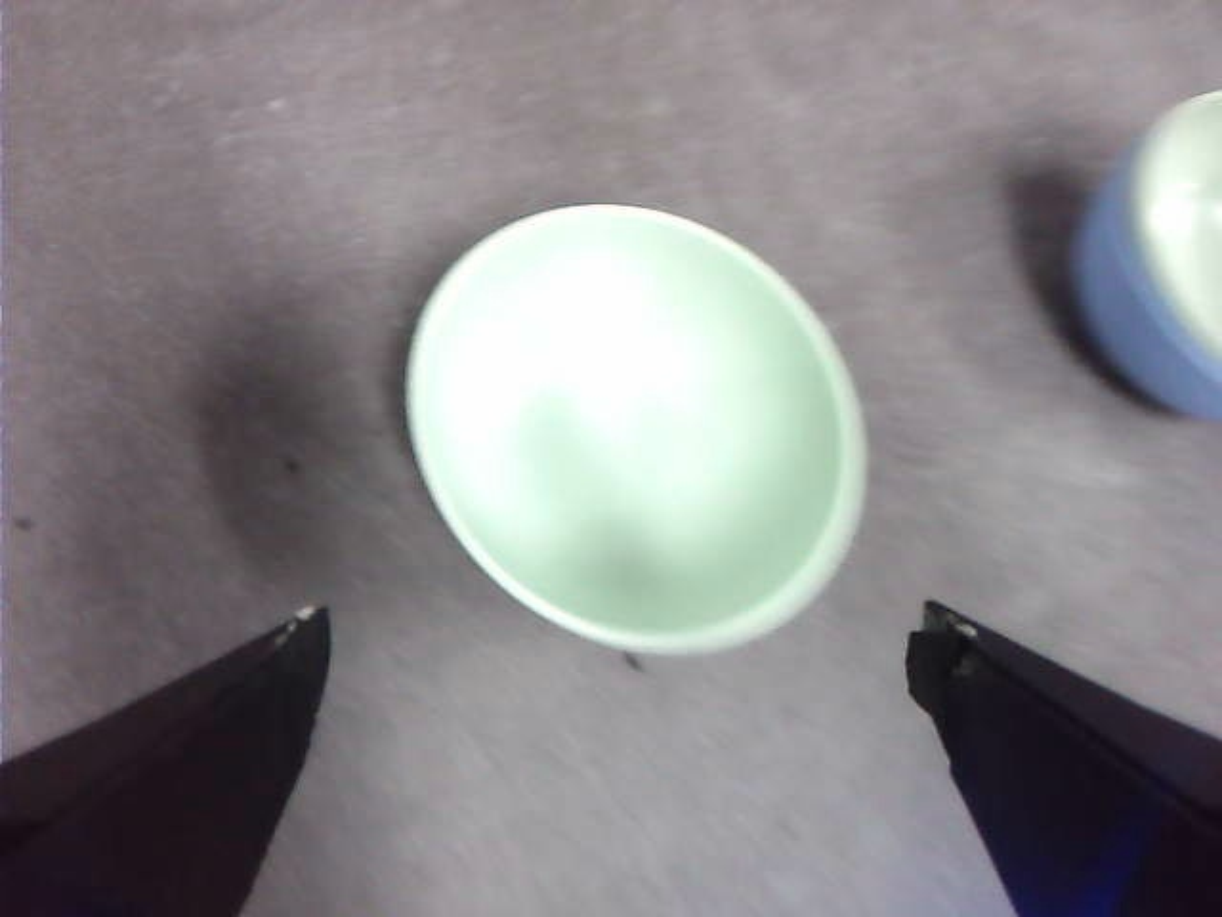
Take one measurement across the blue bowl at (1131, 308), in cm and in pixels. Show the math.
Physical span ~ 11.0 cm
Opposite edges: (1145, 132), (1145, 396)
Span in pixels = 396 - 132 = 264 px
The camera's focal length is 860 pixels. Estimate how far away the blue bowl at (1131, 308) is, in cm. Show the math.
Distance from the camera = focal length * physical span / span in pixels = 860 * 11.0 / 264 = 35.8 cm
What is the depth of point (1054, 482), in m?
0.361
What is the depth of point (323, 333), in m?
0.293
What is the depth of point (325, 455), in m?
0.280
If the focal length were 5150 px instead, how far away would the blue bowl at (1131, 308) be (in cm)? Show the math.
Distance from the camera = focal length * physical span / span in pixels = 5150 * 11.0 / 264 = 214.6 cm
